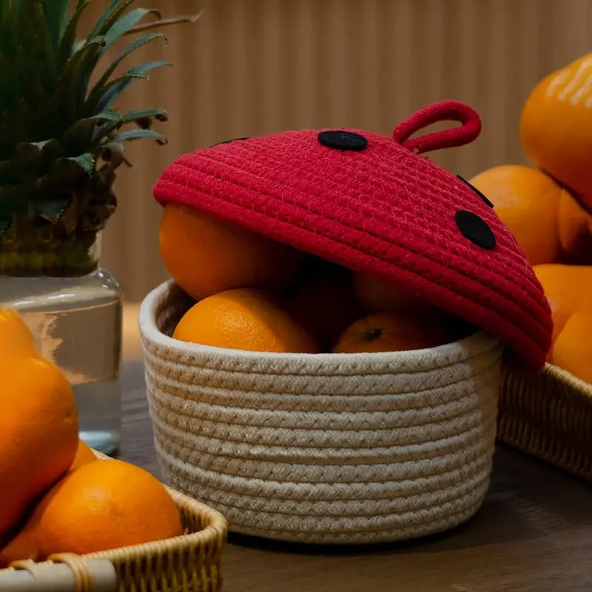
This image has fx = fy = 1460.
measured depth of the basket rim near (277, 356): 27 in
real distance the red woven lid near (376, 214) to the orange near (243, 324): 3 in
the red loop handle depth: 33 in
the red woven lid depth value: 28 in
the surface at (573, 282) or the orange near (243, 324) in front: the orange near (243, 324)
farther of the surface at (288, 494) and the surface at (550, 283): the surface at (550, 283)
